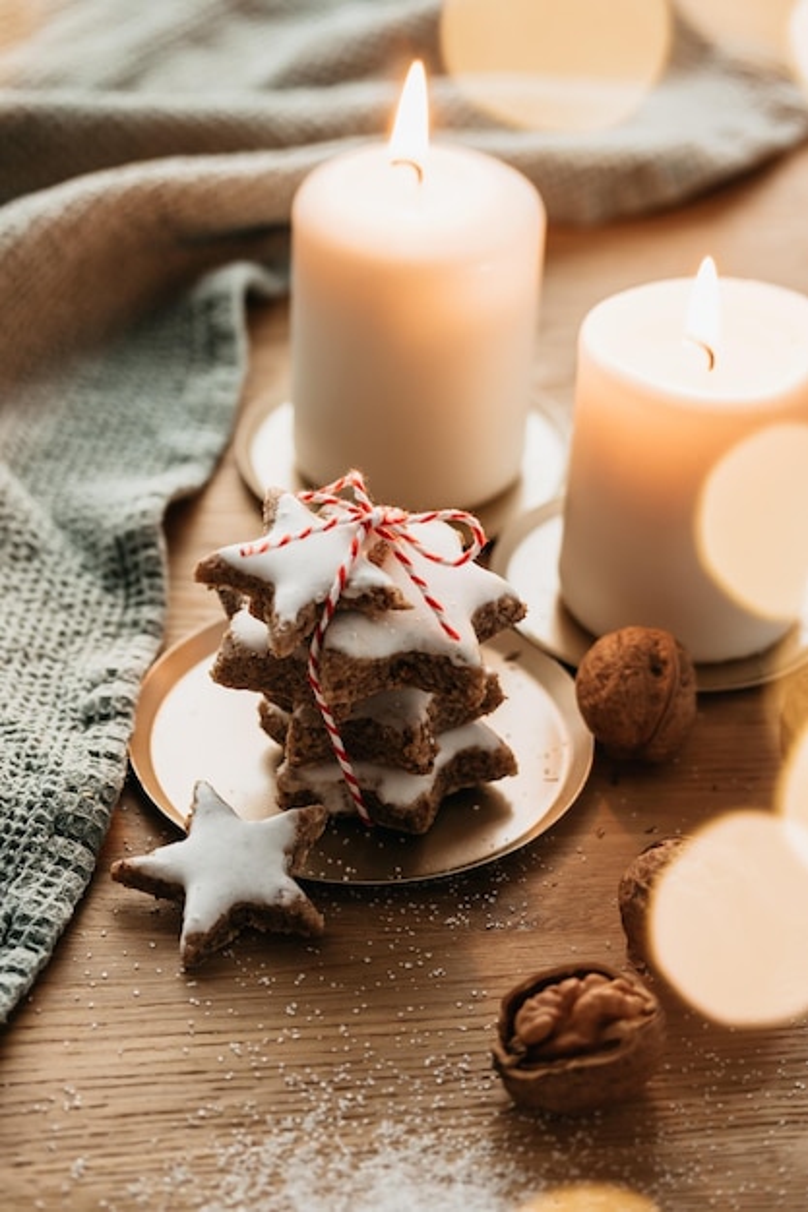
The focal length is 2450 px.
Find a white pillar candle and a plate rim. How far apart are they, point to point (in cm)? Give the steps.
White pillar candle: at (415, 320), depth ≈ 66.0 cm
Plate rim: at (502, 645), depth ≈ 64.7 cm
Gap in the image plane ≈ 9.1 cm
Depth gap = 66.0 - 64.7 = 1.3 cm
Straight-line distance = sqrt(gap in the image plane^2 + depth gap^2) = sqrt(9.1^2 + 1.3^2) = 9.2 cm
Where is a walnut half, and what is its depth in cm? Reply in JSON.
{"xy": [578, 1038], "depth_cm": 52.4}
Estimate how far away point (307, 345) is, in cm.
68.2
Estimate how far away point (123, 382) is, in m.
0.763
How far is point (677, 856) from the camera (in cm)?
56.1
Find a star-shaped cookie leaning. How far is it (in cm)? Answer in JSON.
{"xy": [231, 874], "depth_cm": 56.0}
